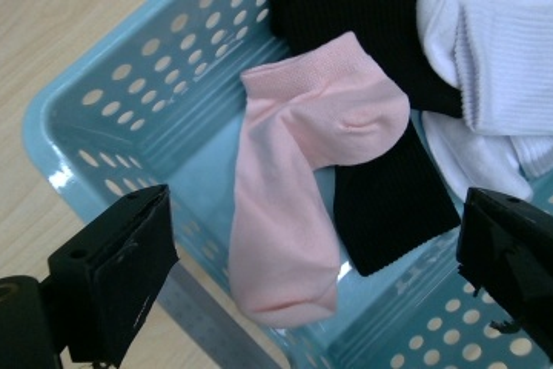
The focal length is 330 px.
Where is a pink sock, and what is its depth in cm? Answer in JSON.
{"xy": [314, 283], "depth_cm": 16.6}
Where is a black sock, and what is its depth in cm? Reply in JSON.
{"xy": [389, 208], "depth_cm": 20.1}
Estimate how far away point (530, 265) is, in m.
0.072
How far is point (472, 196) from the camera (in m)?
0.090
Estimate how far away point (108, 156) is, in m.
0.149
